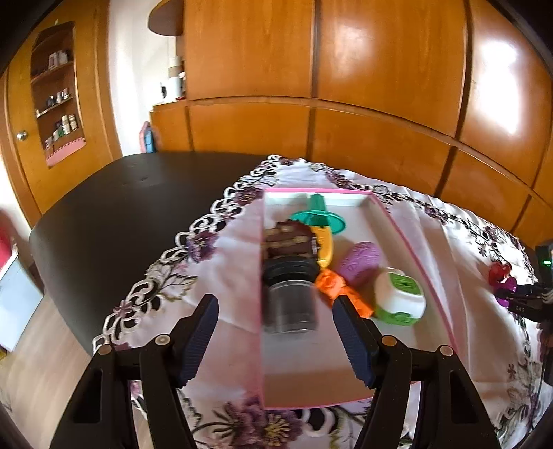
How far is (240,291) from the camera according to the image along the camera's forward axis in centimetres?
22.5

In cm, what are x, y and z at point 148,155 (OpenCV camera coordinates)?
(-46.3, -31.4, 63.0)

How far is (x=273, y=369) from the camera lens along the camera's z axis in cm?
16.0

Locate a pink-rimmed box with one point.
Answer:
(408, 238)

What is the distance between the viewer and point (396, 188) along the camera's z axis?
42.4 cm

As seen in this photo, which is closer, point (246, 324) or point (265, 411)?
point (265, 411)

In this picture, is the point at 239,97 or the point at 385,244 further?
the point at 239,97

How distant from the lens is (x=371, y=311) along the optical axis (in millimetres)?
176

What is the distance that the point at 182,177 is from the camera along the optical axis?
0.450 meters

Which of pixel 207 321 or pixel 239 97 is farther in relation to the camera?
pixel 239 97

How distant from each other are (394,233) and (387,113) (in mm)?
329

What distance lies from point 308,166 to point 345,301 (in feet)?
1.385

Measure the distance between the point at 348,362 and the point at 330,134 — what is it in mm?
495

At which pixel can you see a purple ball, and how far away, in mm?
(359, 263), 218 mm

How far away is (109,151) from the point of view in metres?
1.262

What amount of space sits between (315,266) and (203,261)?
0.474 ft

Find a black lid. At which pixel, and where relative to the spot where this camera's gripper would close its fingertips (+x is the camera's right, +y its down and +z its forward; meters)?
(290,269), offset (0.014, -0.011, 0.053)

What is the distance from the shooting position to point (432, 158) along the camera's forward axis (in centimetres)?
40.4

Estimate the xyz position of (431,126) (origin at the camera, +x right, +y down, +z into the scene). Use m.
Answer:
(0.380, -0.279, 0.354)

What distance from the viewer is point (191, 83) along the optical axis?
1.527 ft

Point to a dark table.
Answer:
[121,207]
